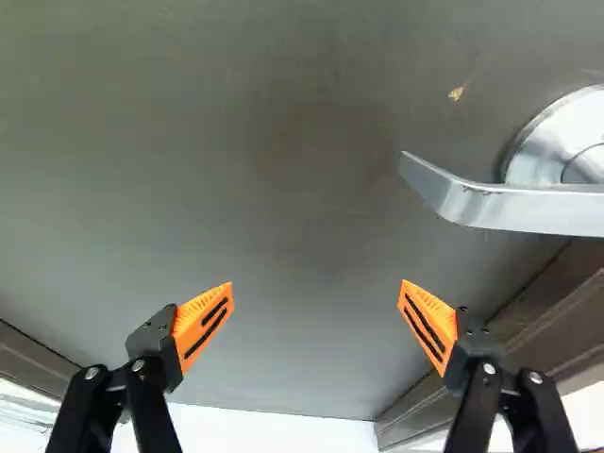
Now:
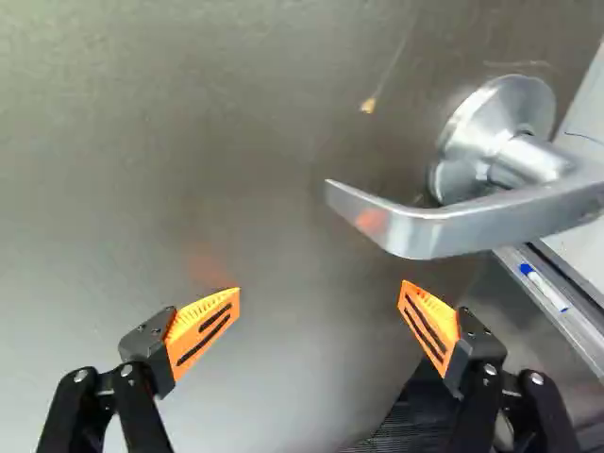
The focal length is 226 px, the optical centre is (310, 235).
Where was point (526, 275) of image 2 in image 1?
hidden
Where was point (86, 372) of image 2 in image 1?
on the gripper
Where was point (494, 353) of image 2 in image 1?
on the gripper
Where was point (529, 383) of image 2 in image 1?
on the gripper
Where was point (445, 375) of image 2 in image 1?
on the gripper
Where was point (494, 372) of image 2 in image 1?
on the gripper
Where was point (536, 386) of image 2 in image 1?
on the gripper
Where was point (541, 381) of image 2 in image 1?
on the gripper
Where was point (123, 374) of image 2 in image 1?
on the gripper
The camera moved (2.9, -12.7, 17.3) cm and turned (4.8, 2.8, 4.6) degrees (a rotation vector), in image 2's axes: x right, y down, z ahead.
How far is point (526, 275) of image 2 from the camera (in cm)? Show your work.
Same point in image 1: hidden, so can't triangulate
Depth ≈ 48.9 cm
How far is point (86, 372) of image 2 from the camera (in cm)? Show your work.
Same point in image 1: it moves with the camera, so can't triangulate
Depth ≈ 10.0 cm
